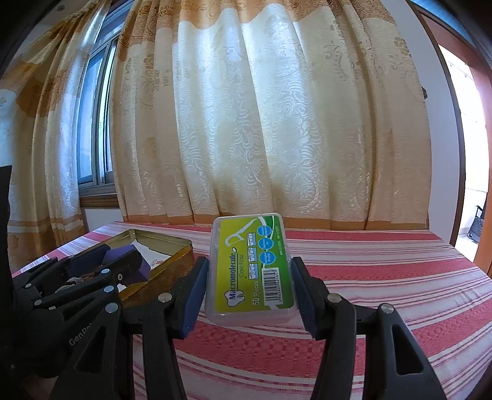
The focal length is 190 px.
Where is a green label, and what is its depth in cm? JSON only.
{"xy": [253, 279], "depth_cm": 10.3}
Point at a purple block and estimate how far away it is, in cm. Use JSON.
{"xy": [140, 275], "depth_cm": 15.1}
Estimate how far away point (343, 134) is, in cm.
41.2
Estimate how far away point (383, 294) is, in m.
0.218
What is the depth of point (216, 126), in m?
0.507
